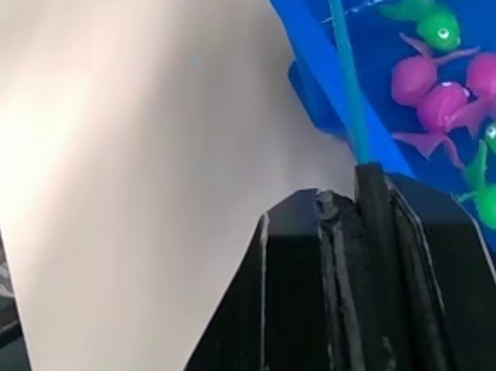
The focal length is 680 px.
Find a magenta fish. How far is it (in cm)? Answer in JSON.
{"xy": [491, 76], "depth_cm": 26.0}
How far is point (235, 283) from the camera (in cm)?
7.0
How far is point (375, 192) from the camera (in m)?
0.084
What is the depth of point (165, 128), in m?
0.326
